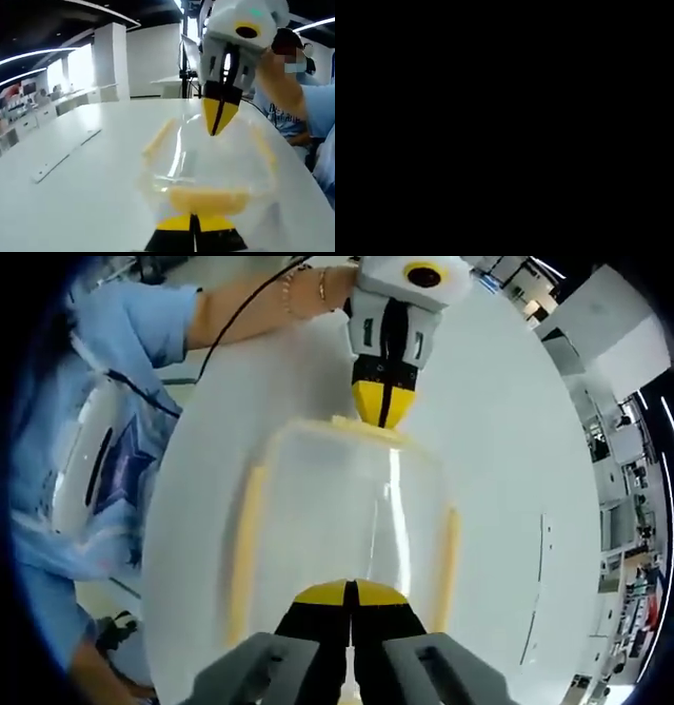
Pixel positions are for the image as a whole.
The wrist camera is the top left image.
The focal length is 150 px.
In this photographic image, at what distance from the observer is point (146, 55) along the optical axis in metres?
4.78

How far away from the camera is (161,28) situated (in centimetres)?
440.2

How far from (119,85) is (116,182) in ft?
14.71

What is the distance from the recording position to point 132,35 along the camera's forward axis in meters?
4.67

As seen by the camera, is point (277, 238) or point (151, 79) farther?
point (151, 79)

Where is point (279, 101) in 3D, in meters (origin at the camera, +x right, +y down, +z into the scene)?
(0.266, -0.068, 0.293)

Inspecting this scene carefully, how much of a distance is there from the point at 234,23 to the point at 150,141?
315 mm

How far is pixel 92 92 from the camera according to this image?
2900 millimetres

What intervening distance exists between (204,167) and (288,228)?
174 mm

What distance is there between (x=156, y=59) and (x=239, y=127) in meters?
4.93

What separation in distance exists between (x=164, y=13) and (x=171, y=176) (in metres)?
5.02

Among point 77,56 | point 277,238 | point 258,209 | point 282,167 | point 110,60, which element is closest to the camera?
point 277,238

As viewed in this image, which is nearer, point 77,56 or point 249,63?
point 249,63

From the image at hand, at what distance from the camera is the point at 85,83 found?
4.90 m

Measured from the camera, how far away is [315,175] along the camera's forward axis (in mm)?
234

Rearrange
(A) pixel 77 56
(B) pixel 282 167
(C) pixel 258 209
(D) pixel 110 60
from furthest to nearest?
(A) pixel 77 56 > (D) pixel 110 60 > (B) pixel 282 167 > (C) pixel 258 209

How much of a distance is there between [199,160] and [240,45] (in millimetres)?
211

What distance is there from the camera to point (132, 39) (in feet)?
15.45

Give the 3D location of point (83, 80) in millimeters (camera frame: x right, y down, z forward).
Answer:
(-3167, -1740, 4893)

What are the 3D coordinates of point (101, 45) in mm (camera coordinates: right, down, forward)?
(-2110, -2461, 3880)

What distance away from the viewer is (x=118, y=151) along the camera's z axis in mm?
343

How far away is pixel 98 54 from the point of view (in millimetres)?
3998

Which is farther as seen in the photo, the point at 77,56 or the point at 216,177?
the point at 77,56
